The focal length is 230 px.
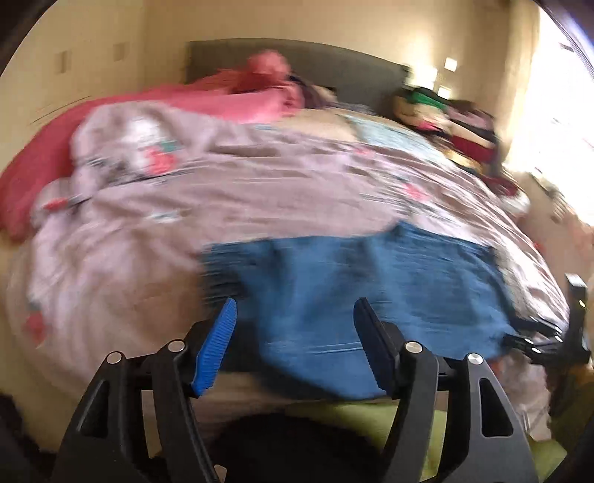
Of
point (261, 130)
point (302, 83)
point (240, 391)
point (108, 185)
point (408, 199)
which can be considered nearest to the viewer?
point (240, 391)

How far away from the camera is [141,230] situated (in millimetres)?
242

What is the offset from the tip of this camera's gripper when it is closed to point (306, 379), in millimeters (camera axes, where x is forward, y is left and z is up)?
(20, -9, -66)

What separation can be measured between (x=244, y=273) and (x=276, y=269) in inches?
1.28

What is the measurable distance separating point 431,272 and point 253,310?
0.772ft

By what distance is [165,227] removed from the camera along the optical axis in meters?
0.265

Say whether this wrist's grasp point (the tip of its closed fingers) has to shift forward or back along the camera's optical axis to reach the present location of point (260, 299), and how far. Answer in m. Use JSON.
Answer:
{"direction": "forward", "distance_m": 0.034}

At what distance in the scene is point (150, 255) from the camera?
0.737ft

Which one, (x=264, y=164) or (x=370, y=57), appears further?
(x=370, y=57)

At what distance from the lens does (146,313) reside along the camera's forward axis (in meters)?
0.184

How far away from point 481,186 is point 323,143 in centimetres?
63.9

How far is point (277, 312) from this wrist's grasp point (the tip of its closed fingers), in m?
0.043

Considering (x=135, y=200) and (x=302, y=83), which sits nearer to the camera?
(x=135, y=200)

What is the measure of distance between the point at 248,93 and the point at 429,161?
77.1 centimetres

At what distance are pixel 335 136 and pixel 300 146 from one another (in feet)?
1.186

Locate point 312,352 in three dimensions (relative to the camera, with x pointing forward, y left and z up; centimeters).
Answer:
(16.4, -1.4, -8.4)

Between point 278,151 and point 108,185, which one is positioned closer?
point 108,185

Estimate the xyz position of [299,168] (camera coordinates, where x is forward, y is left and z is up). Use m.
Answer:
(0.441, -0.009, 0.155)

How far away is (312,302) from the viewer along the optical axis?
0.682 feet

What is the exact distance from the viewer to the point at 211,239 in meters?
0.269

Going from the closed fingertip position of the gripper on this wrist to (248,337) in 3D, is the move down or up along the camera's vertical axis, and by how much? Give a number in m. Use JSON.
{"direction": "down", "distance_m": 0.033}

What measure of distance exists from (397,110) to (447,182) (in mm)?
1576

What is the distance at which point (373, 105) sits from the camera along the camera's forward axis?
5.644ft

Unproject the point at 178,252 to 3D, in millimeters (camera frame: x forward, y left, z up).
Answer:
(234, 131, -8)

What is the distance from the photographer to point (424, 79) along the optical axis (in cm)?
163.1

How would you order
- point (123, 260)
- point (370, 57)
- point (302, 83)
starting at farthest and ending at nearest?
point (370, 57) > point (302, 83) > point (123, 260)

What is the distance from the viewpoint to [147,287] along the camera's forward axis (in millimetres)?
200
